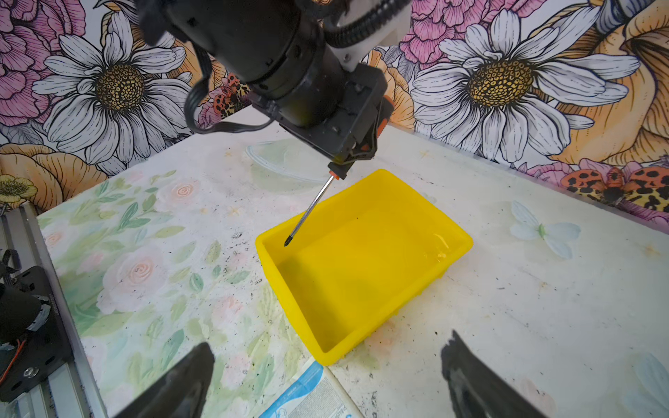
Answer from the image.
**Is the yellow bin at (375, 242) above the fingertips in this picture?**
Yes.

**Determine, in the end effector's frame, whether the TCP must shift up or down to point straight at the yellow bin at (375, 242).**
You'd move down.

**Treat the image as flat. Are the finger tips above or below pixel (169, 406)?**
The finger tips appear above pixel (169, 406) in the image.

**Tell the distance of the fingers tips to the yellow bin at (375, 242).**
Looks like 30.8 centimeters.

